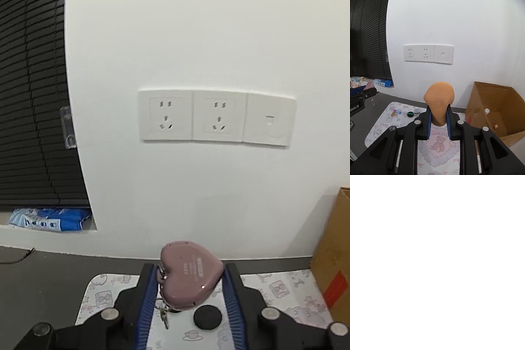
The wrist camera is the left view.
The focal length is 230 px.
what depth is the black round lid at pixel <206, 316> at Approx. 0.412 m
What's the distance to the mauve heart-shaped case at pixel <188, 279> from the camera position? Approx. 0.109 m
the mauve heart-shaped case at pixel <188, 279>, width Approx. 0.030 m
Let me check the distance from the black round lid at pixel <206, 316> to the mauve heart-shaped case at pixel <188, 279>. Approx. 0.348 m
